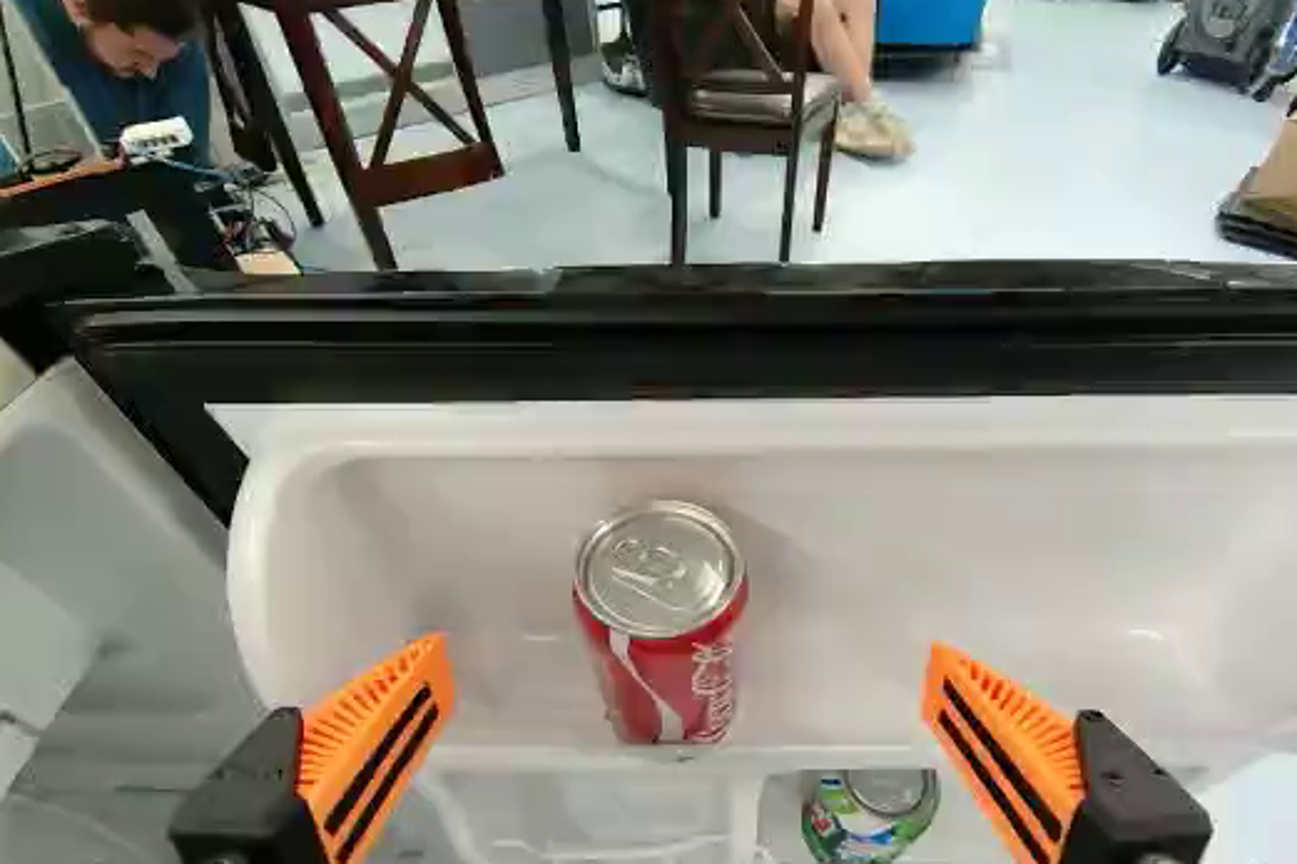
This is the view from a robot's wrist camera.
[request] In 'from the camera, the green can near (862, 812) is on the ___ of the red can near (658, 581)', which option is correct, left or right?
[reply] right
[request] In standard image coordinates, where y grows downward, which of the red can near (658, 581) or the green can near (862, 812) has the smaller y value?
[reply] the red can
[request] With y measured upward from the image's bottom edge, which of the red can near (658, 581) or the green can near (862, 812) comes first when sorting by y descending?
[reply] the red can
